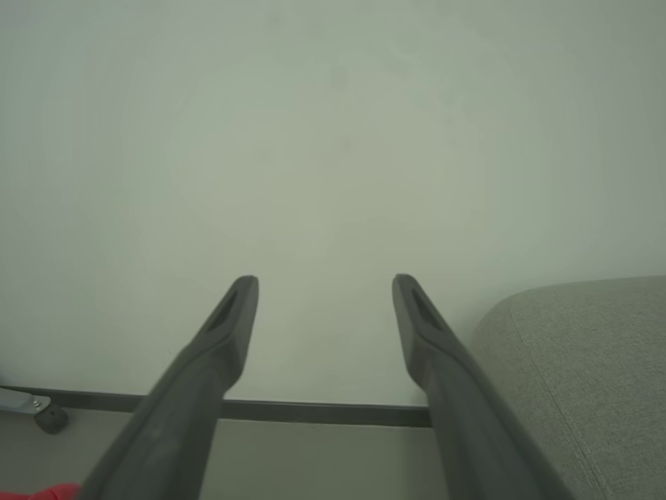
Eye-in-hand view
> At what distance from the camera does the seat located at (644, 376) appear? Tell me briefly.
The depth of the seat located at (644, 376) is 237 millimetres.
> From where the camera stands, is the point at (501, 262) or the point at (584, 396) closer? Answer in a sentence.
Comparing the point at (501, 262) with the point at (584, 396), the nearer to the camera is the point at (584, 396).
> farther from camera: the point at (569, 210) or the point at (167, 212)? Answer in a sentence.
Of the point at (569, 210) and the point at (167, 212), the one sitting further away is the point at (167, 212).
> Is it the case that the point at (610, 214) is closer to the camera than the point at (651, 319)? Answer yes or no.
no
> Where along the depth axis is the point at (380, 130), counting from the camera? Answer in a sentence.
The camera's distance to the point at (380, 130) comes out to 411 millimetres.
